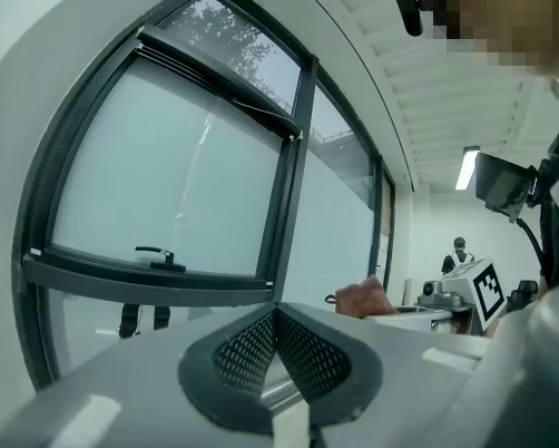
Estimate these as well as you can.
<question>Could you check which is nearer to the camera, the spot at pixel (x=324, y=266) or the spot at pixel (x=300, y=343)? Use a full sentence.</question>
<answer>When the spot at pixel (x=324, y=266) and the spot at pixel (x=300, y=343) are compared by distance to the camera, the closer is the spot at pixel (x=300, y=343).</answer>
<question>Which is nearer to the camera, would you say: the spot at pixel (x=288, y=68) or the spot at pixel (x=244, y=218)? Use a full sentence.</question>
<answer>Depth-wise, of the spot at pixel (x=288, y=68) and the spot at pixel (x=244, y=218), the nearer is the spot at pixel (x=244, y=218).</answer>
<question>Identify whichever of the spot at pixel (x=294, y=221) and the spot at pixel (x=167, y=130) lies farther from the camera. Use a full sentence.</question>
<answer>Between the spot at pixel (x=294, y=221) and the spot at pixel (x=167, y=130), the object deeper in the scene is the spot at pixel (x=294, y=221).</answer>
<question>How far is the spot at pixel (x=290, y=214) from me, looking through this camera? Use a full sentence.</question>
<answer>Relative to the camera, the spot at pixel (x=290, y=214) sits at a depth of 0.803m.</answer>
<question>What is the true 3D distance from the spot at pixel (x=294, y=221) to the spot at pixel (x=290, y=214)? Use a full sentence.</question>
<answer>The distance separating the spot at pixel (x=294, y=221) and the spot at pixel (x=290, y=214) is roughly 0.051m.</answer>
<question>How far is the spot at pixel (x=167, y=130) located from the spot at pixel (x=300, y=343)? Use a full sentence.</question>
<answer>The vector from the spot at pixel (x=167, y=130) to the spot at pixel (x=300, y=343) has a length of 0.701m.</answer>
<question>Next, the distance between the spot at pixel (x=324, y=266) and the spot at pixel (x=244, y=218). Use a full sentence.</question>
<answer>The direct distance between the spot at pixel (x=324, y=266) and the spot at pixel (x=244, y=218) works out to 0.752m.</answer>
